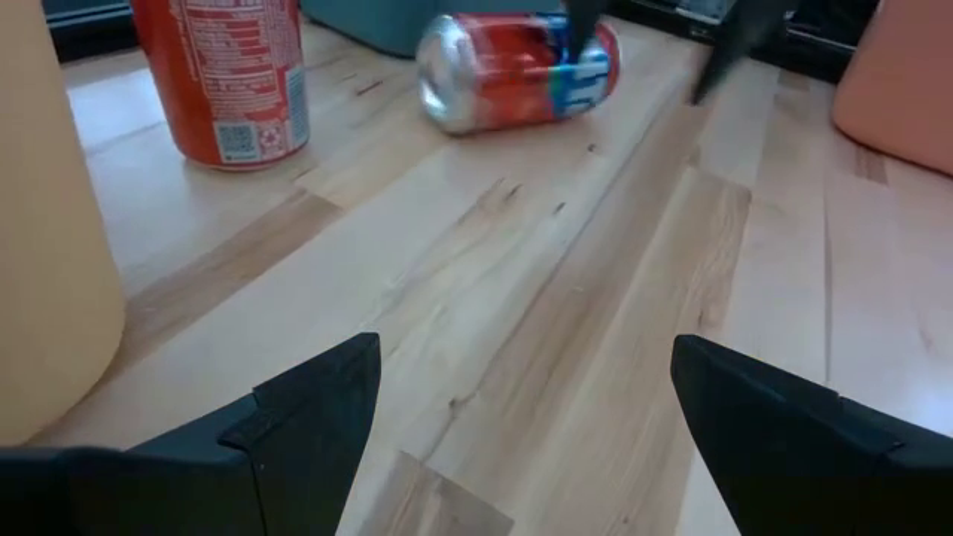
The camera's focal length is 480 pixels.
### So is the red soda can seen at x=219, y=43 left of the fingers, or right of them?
Left, I think.

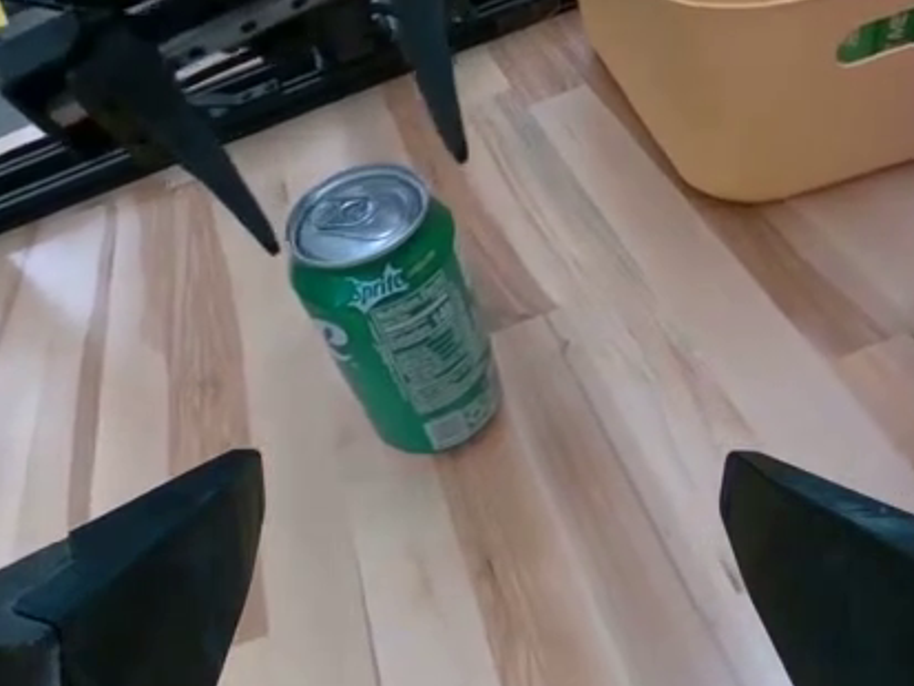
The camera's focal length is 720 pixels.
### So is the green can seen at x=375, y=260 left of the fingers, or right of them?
Left, I think.

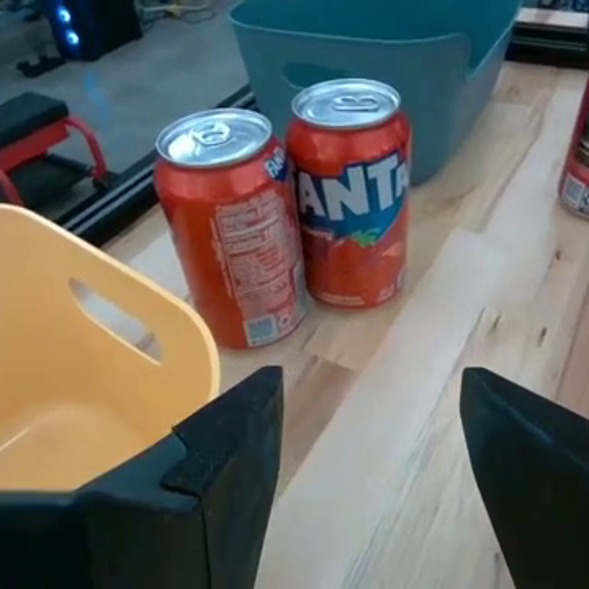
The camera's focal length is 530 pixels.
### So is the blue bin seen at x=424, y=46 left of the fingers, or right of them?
Right, I think.

